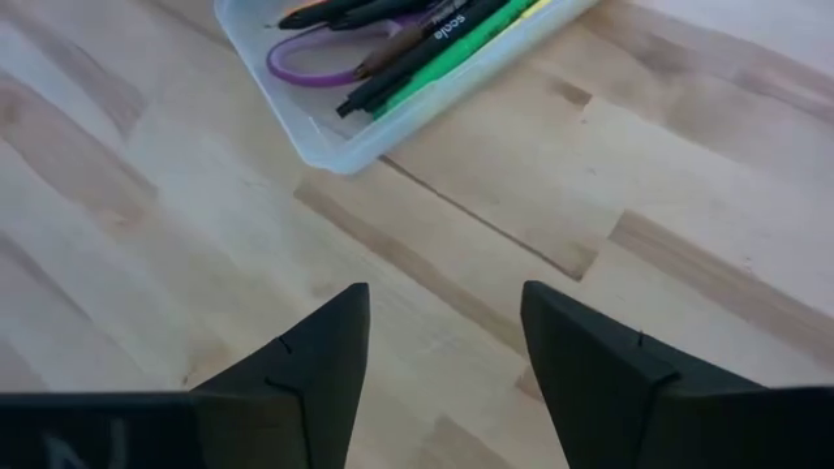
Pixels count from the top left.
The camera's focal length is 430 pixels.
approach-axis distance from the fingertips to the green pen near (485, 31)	0.151 m
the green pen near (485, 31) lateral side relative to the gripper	right
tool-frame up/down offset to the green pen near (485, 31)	up by 0.077 m
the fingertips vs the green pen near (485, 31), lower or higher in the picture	lower
